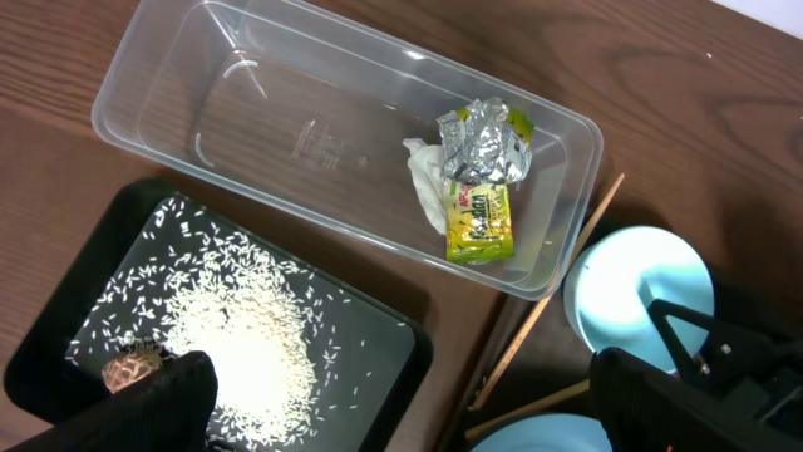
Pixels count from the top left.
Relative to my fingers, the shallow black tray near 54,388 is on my left.
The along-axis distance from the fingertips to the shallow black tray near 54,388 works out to 15.6 cm.
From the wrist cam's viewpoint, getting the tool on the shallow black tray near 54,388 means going down.
